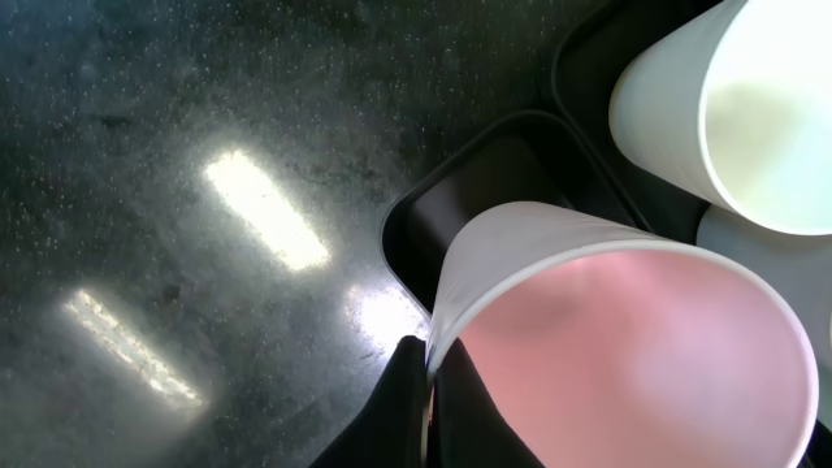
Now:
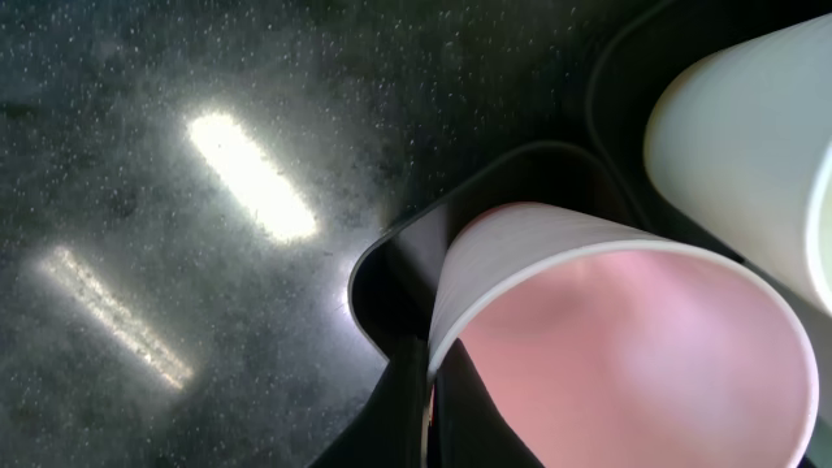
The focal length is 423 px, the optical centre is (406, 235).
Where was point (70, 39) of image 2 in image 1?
[158, 65]
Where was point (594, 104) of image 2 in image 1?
[567, 91]
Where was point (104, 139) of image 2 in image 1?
[180, 140]
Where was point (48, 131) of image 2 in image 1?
[137, 137]
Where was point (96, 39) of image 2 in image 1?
[177, 64]
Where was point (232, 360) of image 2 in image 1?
[280, 323]
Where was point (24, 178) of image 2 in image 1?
[117, 175]
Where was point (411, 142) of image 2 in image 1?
[422, 129]
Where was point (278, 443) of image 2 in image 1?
[321, 398]
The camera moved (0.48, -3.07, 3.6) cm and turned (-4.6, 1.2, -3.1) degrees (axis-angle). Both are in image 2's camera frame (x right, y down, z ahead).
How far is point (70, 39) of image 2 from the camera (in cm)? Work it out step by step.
In image 1: (158, 65)
Lens distortion: small
With the camera's turn undone = (158, 65) rotated by (4.6, -1.2, 3.1) degrees = (147, 7)
Parallax in x = 147 - 70 = 77 px
Pixels from centre = 147 - 406 = -259 px
Depth = (focal length * move right - pixels from centre * move ahead) / parallax = (423 * 0.48 - (-259) * 3.6) / 77 = (203.04 - (-932.4)) / 77 = 1135.44 / 77 = 14.7 cm
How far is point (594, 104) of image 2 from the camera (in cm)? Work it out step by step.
In image 1: (567, 91)
Lens distortion: small
With the camera's turn undone = (567, 91) rotated by (4.6, -1.2, 3.1) degrees = (570, 62)
Parallax in y = 62 - 104 = -42 px
Pixels from centre = 62 - 235 = -173 px
Depth = (focal length * move down - pixels from centre * move ahead) / parallax = (423 * (-3.07) - (-173) * 3.6) / (-42) = (-1298.61 - (-622.8)) / (-42) = -675.81 / (-42) = 16.1 cm
